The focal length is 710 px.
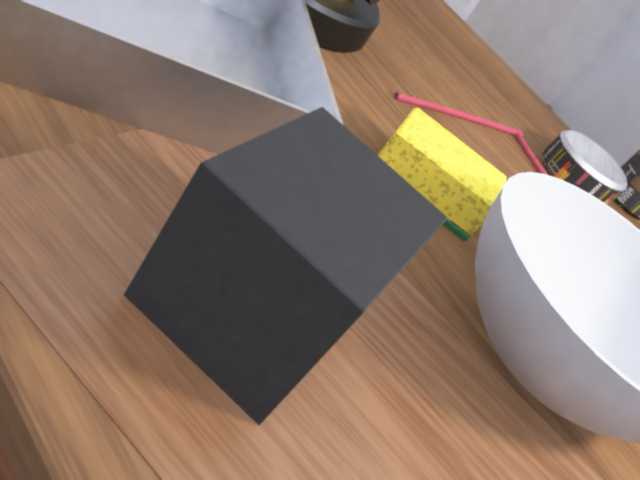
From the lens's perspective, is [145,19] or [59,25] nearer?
[59,25]

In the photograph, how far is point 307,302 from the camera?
269 mm

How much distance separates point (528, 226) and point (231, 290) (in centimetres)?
28.0

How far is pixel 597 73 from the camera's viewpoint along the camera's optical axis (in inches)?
155.33

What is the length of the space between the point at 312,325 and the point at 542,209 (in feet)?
0.914

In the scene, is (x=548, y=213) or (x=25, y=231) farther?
(x=548, y=213)

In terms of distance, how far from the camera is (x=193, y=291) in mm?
294

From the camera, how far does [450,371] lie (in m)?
0.405

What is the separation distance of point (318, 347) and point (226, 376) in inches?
2.05

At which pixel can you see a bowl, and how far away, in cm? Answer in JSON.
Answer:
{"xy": [581, 285], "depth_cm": 51.2}

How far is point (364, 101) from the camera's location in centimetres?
59.2

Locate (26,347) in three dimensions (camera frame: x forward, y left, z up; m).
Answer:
(0.274, 0.114, -0.042)

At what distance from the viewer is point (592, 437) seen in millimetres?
437

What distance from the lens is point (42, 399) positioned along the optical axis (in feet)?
0.864

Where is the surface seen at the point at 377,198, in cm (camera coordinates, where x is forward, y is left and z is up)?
(31.9, -2.6, 1.9)

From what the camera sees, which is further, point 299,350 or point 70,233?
point 70,233

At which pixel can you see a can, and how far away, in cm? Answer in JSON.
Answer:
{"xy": [584, 166], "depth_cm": 67.9}

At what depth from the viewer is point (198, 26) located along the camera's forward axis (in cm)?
51.8

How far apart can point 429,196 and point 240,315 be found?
258 millimetres
